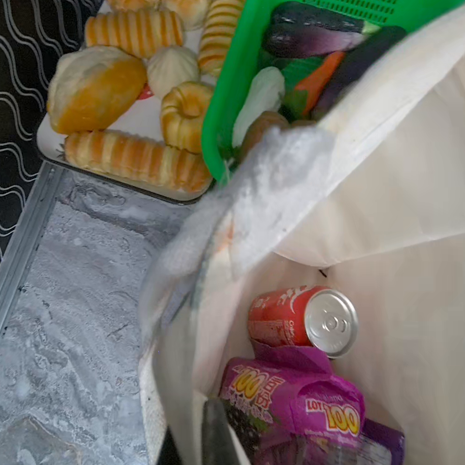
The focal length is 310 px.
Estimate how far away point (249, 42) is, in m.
0.40
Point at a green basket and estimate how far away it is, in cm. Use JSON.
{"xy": [406, 2], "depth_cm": 41.9}
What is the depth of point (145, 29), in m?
0.45
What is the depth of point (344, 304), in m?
0.21
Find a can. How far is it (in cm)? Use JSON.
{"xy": [307, 317], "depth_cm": 22.3}
